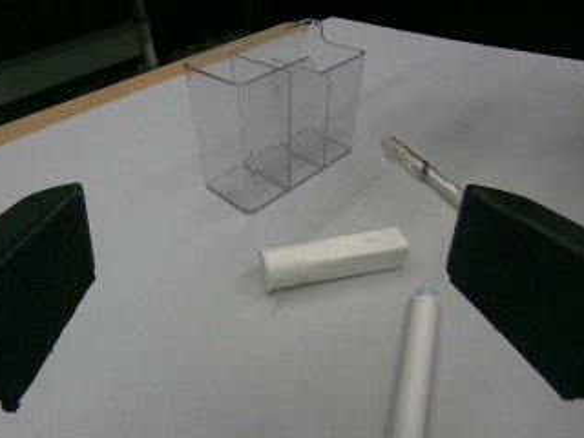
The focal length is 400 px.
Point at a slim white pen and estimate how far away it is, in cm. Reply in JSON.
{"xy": [407, 411], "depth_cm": 17.5}
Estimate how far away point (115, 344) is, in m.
0.226
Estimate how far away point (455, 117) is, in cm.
38.7
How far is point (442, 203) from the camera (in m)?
0.294
